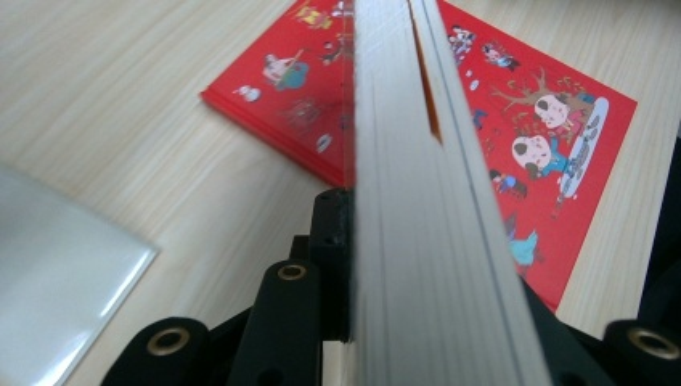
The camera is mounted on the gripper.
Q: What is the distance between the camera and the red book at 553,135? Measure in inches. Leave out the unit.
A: 9.0
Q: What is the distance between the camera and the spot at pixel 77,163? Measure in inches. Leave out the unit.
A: 8.4
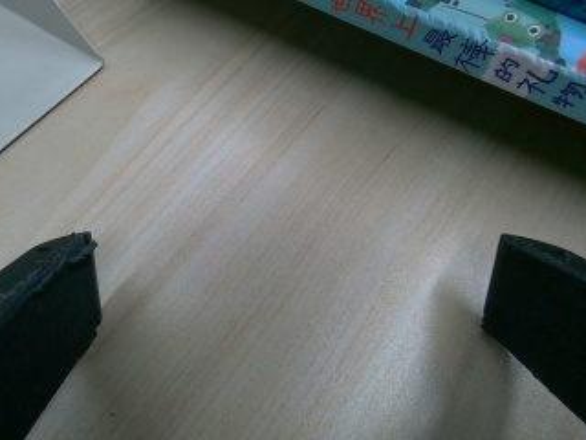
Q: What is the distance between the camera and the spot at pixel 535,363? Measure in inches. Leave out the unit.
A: 3.1
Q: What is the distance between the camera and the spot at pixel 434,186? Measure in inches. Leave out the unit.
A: 4.6
